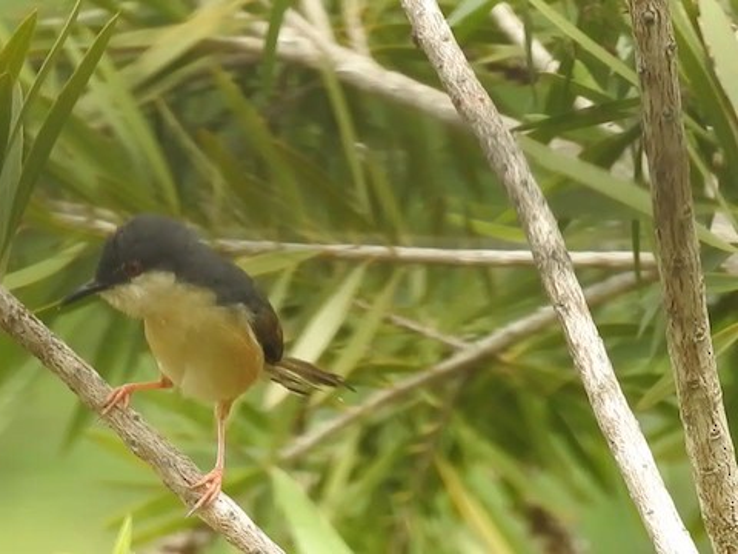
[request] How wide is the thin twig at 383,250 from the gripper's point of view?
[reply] 0.4 centimetres
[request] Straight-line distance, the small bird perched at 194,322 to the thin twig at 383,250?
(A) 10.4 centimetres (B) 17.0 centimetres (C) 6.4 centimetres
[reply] (C)
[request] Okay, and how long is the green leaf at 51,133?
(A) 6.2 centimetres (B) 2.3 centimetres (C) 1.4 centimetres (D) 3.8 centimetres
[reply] (A)
